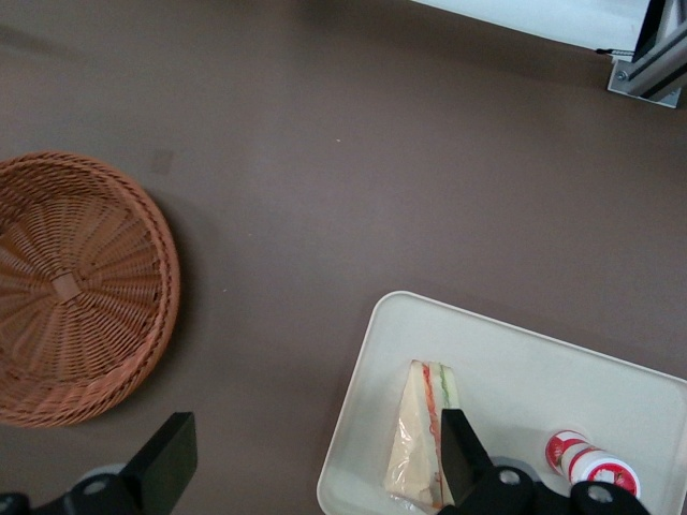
depth excess of the basket at (x=76, y=291) over the sandwich at (x=422, y=440): 6.8 cm
measured distance pixel (x=244, y=35) to the basket at (x=76, y=291): 36.8 cm
pixel (x=656, y=249) z distance from camera: 47.3 cm
measured distance the sandwich at (x=422, y=440) to the tray at (x=537, y=364): 16.2 cm
